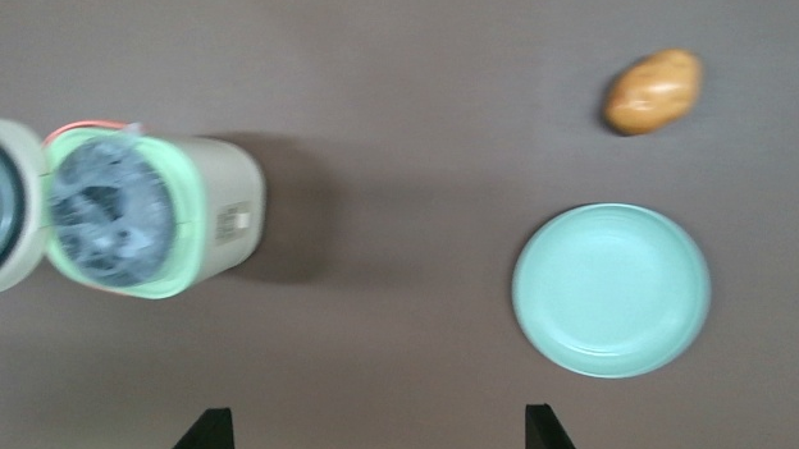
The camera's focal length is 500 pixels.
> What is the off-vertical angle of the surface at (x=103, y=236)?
about 86 degrees
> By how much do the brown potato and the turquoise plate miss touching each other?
about 7.4 cm
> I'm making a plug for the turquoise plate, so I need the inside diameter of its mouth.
about 18.6 cm
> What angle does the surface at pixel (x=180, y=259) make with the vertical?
about 46 degrees
